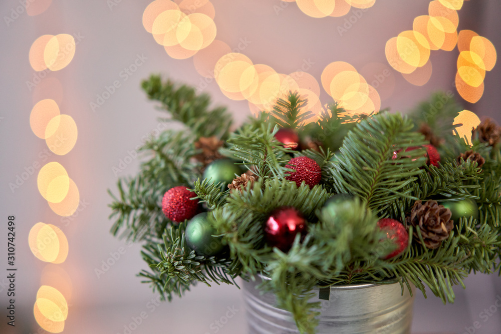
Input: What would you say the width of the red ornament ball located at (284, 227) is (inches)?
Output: 1.1 inches
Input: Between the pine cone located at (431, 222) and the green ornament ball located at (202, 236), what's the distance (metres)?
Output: 0.157 metres
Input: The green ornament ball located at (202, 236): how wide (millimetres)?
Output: 31 millimetres
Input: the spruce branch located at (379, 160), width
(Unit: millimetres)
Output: 61 millimetres
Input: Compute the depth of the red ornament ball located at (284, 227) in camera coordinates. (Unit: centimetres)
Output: 21.9 centimetres
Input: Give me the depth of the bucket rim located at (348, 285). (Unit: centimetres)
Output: 23.8 centimetres
